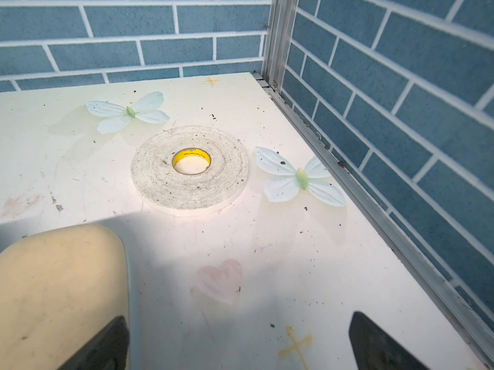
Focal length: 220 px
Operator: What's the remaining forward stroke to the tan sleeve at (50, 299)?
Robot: Looks like 0.02 metres.
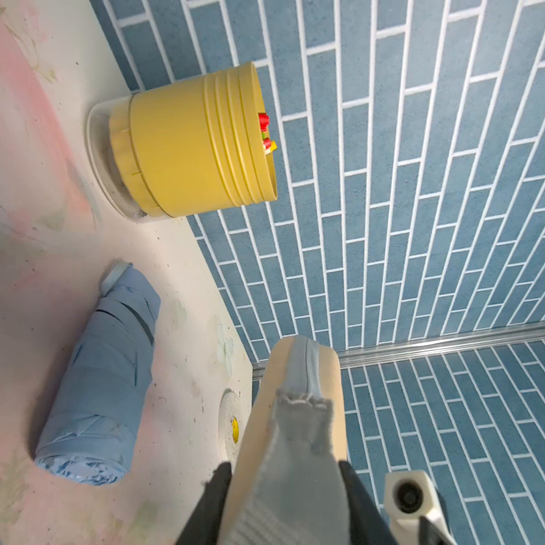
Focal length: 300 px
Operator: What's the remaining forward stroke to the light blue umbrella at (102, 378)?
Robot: Looks like 0.09 metres.
